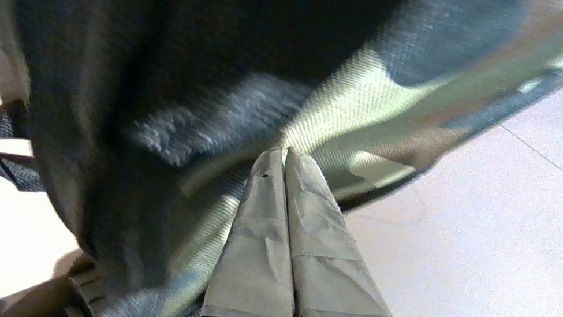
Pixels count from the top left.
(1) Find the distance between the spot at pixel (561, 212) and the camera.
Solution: 0.673 m
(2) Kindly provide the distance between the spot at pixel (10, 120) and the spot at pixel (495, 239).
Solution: 0.775 m
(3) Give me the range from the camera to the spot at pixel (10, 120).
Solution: 0.210 m
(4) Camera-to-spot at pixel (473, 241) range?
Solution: 0.733 m
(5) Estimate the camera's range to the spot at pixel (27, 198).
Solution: 0.276 m
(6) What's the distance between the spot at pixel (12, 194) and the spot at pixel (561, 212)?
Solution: 0.790 m
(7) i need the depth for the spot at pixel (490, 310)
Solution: 0.714 m
